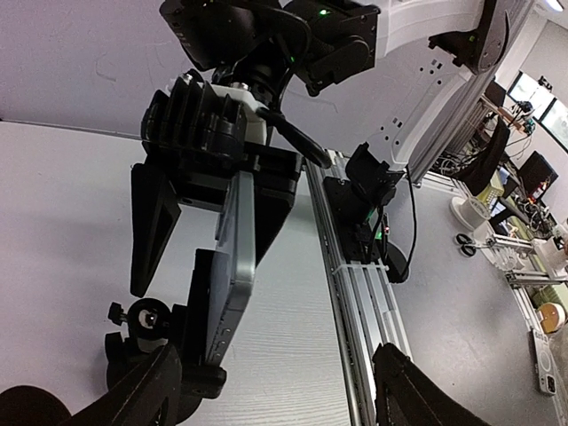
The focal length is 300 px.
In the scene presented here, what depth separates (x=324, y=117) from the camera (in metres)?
0.616

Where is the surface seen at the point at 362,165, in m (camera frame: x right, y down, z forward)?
(0.137, -0.066, 0.461)

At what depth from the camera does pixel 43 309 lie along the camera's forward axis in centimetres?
28.6

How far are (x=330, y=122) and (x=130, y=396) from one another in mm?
629

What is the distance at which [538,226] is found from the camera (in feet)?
9.019

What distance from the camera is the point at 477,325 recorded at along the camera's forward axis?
1.560ft

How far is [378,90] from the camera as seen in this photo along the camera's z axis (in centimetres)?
57.8

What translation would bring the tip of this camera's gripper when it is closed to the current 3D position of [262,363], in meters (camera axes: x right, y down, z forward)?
(-0.016, 0.141, 0.250)

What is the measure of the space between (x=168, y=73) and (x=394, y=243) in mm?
536

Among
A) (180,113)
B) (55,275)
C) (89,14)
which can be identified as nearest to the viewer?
(180,113)

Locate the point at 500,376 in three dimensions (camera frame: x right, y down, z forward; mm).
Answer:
(428, 321, 402)

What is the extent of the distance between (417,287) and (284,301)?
0.259 m

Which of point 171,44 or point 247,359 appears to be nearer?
point 247,359

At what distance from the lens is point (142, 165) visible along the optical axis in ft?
0.540

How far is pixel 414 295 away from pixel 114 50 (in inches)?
27.42

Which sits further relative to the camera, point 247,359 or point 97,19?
point 97,19

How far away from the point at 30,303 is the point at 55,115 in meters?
0.422

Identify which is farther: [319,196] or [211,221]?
[319,196]

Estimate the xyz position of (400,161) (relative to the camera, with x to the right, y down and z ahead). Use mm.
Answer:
(189, -69, 429)

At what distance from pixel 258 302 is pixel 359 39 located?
33.9 centimetres

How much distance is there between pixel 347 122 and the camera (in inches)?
24.79

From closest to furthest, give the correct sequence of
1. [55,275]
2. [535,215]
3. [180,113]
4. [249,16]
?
[180,113] < [249,16] < [55,275] < [535,215]

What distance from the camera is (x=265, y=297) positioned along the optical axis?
41.1cm

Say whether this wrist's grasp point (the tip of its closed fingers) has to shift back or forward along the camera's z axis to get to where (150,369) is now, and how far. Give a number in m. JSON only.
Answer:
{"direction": "back", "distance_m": 0.019}

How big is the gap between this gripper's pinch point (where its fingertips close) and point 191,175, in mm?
114

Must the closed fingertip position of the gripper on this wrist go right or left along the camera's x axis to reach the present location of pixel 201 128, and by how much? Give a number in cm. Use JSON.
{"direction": "left", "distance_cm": 2.4}

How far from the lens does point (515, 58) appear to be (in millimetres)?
3676
